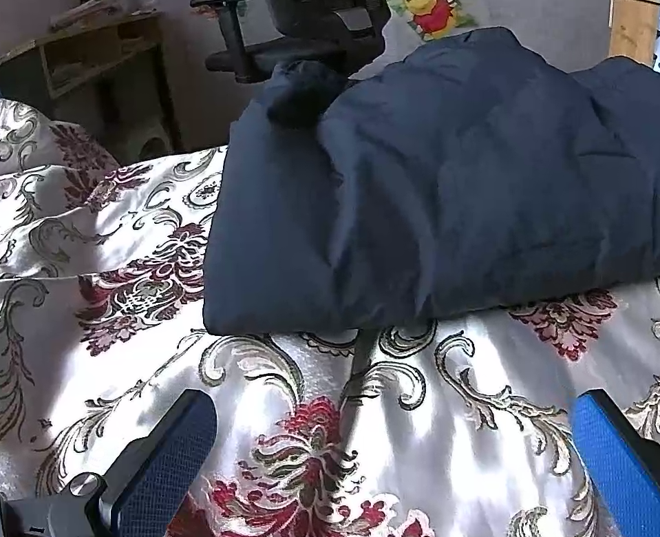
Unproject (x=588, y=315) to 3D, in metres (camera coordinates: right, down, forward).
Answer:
(0.200, 0.037, 0.283)

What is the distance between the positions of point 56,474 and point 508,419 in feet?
0.947

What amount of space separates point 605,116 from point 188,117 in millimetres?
1946

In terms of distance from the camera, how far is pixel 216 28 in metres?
1.649

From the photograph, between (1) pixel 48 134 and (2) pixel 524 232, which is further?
(1) pixel 48 134

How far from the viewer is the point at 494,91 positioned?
0.278 meters

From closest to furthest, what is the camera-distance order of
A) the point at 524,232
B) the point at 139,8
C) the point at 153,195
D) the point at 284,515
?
1. the point at 284,515
2. the point at 524,232
3. the point at 153,195
4. the point at 139,8

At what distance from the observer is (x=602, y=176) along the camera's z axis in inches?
9.24

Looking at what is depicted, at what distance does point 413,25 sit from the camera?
1706 millimetres

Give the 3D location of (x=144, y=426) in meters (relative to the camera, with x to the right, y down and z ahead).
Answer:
(-0.115, 0.094, 0.226)

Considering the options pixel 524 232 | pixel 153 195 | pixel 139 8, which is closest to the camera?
pixel 524 232

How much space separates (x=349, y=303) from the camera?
0.244 meters

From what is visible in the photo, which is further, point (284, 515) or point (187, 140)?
point (187, 140)

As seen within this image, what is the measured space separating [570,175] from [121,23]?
1.485 m

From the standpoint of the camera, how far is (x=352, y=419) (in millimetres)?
254

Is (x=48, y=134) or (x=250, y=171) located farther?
(x=48, y=134)

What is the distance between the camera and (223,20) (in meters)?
0.966

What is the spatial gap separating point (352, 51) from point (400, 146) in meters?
0.910

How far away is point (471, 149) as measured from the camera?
255 millimetres

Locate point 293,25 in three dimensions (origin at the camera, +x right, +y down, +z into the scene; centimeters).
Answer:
(-11.0, -60.6, 93.4)

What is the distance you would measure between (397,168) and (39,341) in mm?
300

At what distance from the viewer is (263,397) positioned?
249mm

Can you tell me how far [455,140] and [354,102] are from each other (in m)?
0.096
